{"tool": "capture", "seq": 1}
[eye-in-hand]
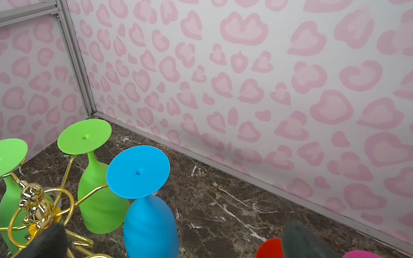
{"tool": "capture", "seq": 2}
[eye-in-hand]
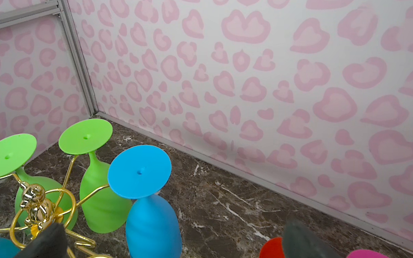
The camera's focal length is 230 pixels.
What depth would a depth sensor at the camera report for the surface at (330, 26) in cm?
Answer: 42.2
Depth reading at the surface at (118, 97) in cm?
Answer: 79.9
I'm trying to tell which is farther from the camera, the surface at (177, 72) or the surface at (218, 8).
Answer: surface at (177, 72)
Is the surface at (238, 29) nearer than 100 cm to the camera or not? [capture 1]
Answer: yes
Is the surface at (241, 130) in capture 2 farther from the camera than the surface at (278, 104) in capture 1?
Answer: yes
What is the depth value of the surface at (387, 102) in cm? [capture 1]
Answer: 45.1
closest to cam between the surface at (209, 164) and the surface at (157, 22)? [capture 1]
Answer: surface at (157, 22)
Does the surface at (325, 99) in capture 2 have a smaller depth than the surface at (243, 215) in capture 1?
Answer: yes
